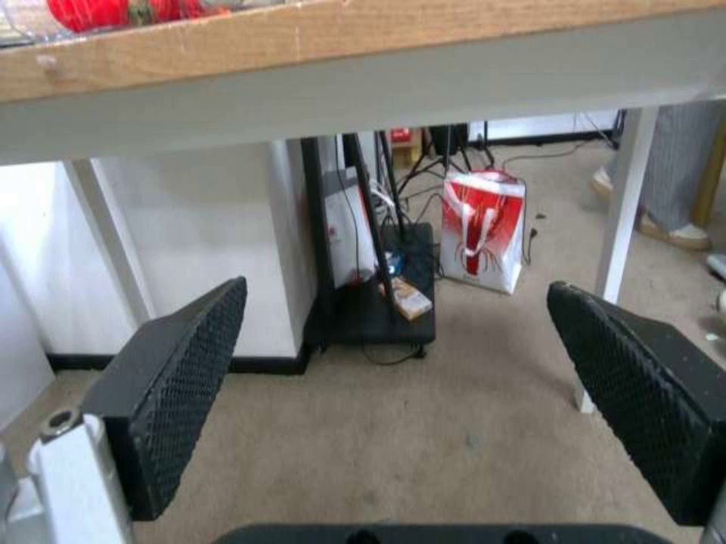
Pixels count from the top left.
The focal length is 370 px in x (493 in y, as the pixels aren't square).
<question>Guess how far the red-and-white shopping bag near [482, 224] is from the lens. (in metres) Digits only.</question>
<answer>1.267</answer>
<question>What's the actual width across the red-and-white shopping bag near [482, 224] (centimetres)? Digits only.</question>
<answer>27.7</answer>
